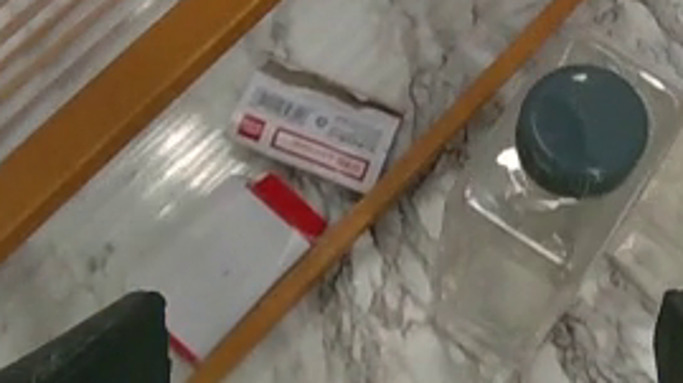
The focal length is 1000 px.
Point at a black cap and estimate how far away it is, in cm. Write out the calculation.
Pixel: (582, 117)
Edges: (516, 133), (648, 133)
Size in the image = 648 - 516 = 132 px
Real size ≈ 3.6 cm
Distance = focal length * real size / size in the image = 1000 * 3.6 / 132 = 27.3 cm
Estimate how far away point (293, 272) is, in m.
0.404
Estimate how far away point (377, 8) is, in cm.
48.0
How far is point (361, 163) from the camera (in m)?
0.433
